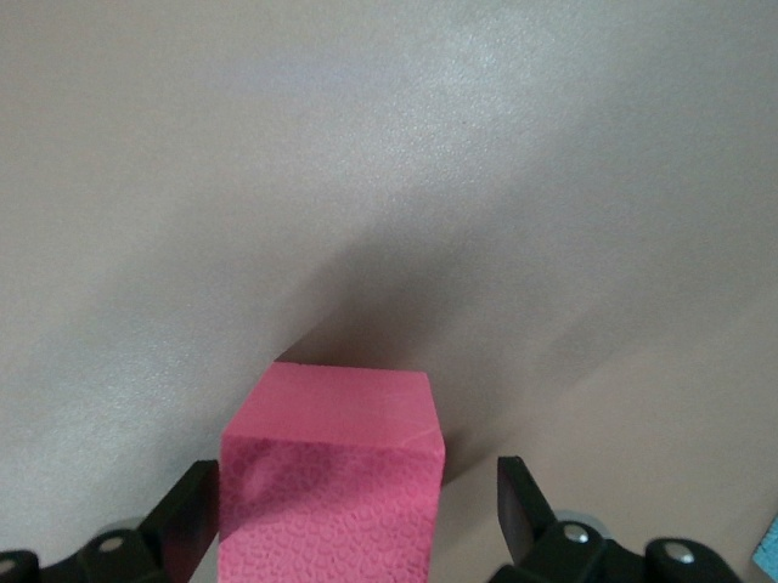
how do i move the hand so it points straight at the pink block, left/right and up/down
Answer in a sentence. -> To face the pink block head-on, the hand should translate 5 millimetres left and 22 millimetres up.
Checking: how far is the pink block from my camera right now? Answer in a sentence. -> The photo places the pink block at a depth of 124 millimetres.
